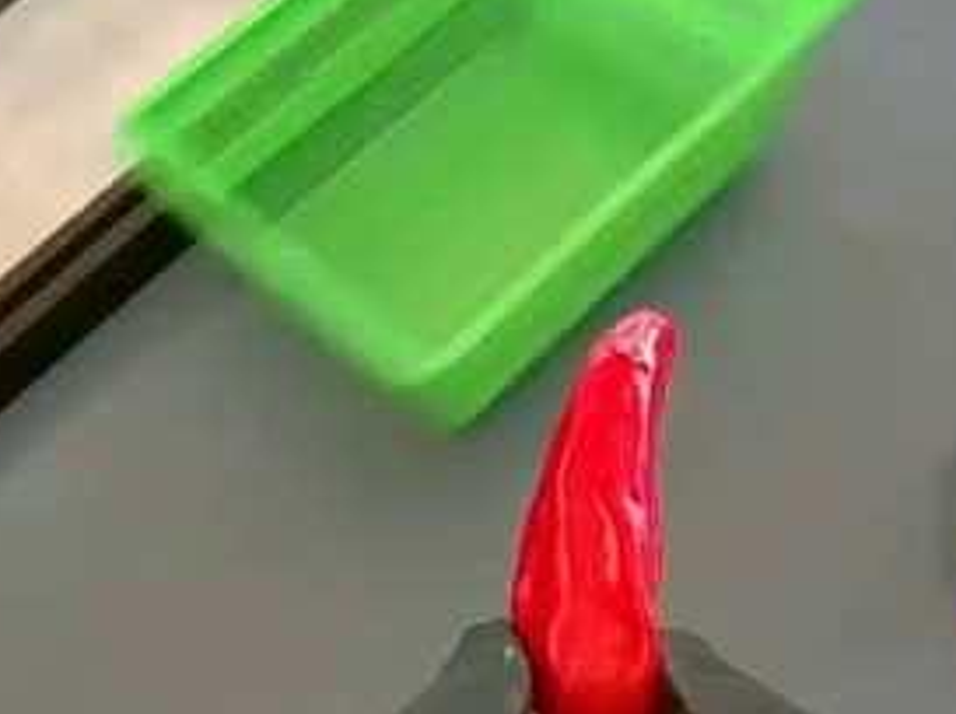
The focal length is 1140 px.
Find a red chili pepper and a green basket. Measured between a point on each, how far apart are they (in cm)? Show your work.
Red chili pepper: at (590, 554), depth ≈ 10.3 cm
Green basket: at (485, 113), depth ≈ 33.6 cm
Gap in the image plane ≈ 11.8 cm
Depth gap = 33.6 - 10.3 = 23.3 cm
Straight-line distance = sqrt(gap in the image plane^2 + depth gap^2) = sqrt(11.8^2 + 23.3^2) = 26.1 cm
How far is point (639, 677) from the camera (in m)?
0.096
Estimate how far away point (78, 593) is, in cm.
28.6
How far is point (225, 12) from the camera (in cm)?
157.9
